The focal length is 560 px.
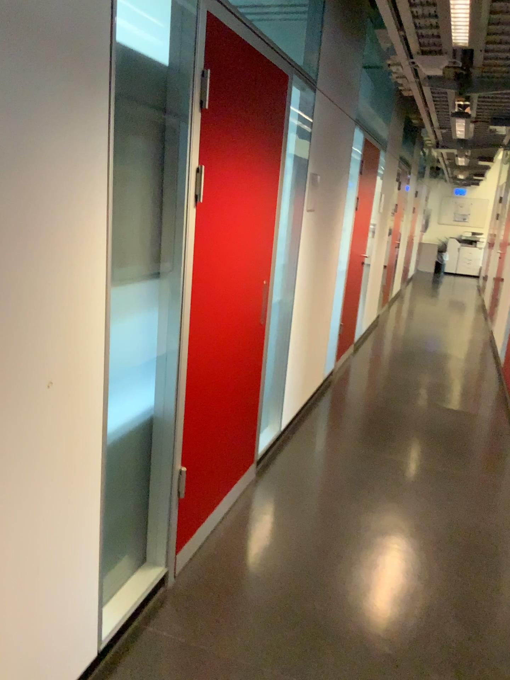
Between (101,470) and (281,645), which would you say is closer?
(101,470)

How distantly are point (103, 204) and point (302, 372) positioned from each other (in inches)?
108

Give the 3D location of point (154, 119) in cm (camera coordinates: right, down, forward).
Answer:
(-33, -70, 185)

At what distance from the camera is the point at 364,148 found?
488 centimetres

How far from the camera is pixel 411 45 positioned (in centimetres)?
269

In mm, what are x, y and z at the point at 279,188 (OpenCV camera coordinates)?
(127, -735, 2877)

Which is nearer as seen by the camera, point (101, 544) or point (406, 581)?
point (101, 544)

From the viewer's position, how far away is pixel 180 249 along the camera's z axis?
1.94 metres

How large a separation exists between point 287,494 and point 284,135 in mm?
1881

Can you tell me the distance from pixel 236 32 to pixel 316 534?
219 centimetres

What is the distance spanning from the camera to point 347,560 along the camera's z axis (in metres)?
2.51

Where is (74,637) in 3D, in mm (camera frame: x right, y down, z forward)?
(-520, 883, 1632)

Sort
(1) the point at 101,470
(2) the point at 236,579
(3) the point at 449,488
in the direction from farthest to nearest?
(3) the point at 449,488 > (2) the point at 236,579 > (1) the point at 101,470

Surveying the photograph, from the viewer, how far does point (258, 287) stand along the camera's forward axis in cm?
279

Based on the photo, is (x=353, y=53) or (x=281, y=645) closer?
(x=281, y=645)

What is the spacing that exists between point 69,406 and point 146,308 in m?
0.60

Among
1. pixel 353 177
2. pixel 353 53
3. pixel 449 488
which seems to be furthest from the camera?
pixel 353 177

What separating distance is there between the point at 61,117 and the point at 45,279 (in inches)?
14.2

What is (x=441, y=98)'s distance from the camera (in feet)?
13.4

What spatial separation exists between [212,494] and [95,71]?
1.86 meters

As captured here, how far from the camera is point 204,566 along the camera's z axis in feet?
7.85

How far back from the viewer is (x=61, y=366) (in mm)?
1384

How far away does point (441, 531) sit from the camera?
2.81 meters
